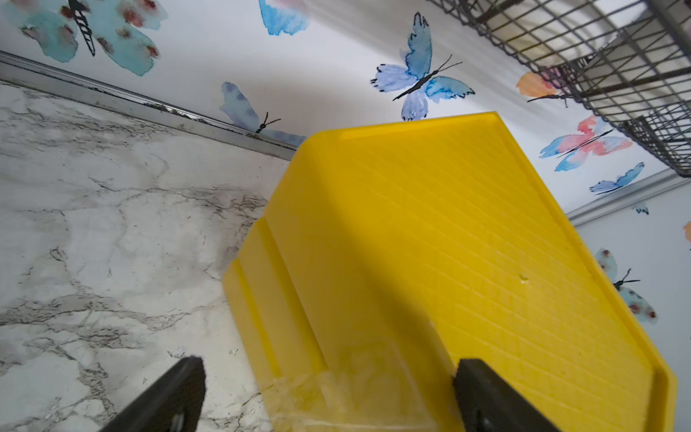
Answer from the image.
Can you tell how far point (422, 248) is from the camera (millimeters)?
124mm
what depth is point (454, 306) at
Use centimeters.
12.0cm
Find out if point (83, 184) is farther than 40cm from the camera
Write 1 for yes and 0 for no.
0
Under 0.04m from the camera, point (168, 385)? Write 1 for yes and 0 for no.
0
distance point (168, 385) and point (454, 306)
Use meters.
0.104m
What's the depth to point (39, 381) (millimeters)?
193mm
